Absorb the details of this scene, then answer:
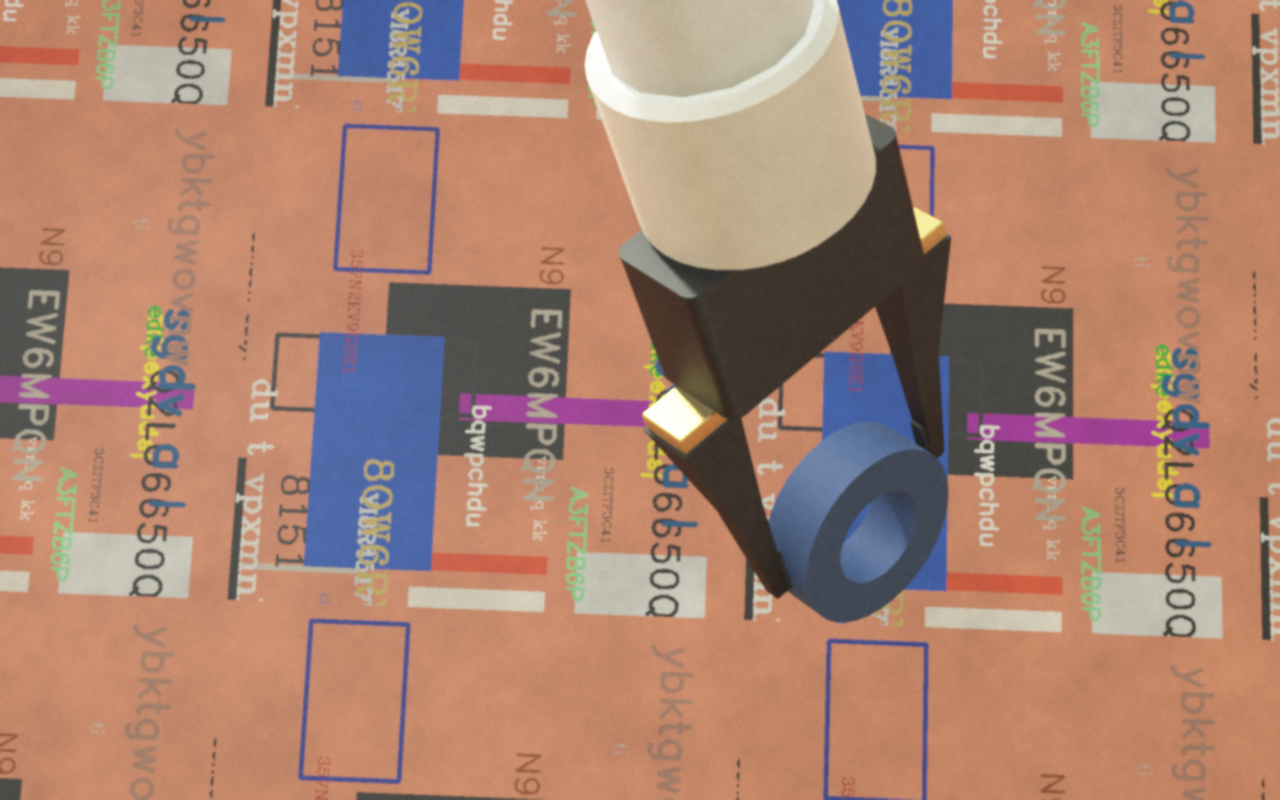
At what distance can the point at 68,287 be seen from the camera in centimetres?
156.3

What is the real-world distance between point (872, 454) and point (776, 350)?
0.261 ft

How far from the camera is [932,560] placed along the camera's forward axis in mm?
1526

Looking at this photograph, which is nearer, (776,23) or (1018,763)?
(776,23)

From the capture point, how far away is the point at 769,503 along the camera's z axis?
1.533 metres

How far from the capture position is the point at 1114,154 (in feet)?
5.199

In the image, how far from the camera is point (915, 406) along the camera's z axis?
2.132ft

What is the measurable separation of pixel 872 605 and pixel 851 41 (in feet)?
3.267

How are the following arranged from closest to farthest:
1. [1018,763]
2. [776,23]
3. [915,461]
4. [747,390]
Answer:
[776,23] < [747,390] < [915,461] < [1018,763]

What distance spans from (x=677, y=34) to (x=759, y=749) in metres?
1.060

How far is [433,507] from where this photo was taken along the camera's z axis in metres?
1.532

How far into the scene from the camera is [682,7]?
489 mm

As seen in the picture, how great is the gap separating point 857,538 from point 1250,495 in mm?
937

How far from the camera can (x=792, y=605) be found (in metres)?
1.519

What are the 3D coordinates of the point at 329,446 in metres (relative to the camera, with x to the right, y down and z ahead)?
(-0.223, 0.033, 1.540)

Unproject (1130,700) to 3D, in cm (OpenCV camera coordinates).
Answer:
(34.5, 21.1, 150.7)

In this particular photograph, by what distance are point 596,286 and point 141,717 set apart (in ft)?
1.460

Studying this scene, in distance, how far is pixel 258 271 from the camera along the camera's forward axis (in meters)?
1.565

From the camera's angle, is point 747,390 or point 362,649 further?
point 362,649

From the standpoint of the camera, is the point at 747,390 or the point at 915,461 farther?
the point at 915,461

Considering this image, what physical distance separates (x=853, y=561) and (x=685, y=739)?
0.855 meters

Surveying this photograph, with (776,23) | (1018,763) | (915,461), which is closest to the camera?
(776,23)

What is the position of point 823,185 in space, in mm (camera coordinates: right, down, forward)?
(45, -53, 529)
